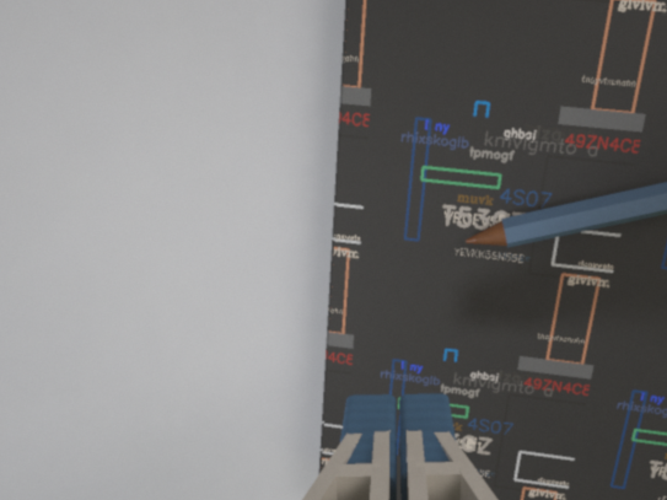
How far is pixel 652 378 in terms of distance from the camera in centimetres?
12.9

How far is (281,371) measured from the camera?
170 millimetres

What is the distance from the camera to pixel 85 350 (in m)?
0.185

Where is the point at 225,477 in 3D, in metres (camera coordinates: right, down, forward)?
(-0.037, 0.080, 0.186)

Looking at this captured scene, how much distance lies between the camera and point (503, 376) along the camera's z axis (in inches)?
5.49

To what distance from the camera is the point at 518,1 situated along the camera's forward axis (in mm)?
115

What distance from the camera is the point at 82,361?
0.187m

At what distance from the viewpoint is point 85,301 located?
180mm

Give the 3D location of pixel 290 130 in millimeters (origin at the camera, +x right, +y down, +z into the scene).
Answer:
(-12, -34, 149)

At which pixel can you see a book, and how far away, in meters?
(570, 108), 0.118 meters

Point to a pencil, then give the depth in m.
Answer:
(666, 198), 0.111 m

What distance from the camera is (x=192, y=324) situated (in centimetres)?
17.3
